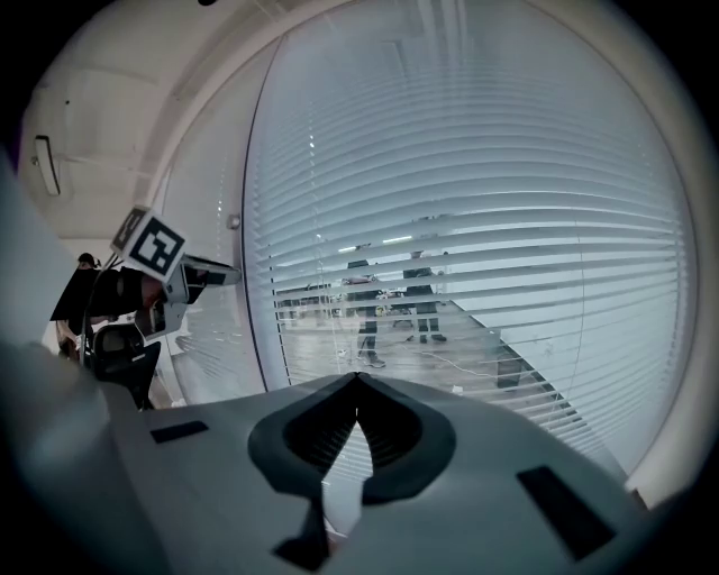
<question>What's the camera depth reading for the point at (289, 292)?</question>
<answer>about 10.5 inches</answer>
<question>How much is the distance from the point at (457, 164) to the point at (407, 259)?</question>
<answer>about 5.6 inches</answer>
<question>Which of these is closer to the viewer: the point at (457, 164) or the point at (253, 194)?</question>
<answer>the point at (457, 164)</answer>
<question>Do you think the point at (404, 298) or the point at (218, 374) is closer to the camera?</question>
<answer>the point at (404, 298)</answer>
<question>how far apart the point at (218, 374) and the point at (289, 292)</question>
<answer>about 17.3 inches</answer>
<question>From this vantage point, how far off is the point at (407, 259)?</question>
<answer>about 7.9 inches</answer>
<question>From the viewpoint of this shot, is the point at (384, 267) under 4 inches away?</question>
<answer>no</answer>
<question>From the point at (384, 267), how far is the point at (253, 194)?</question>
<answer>about 12.1 inches</answer>
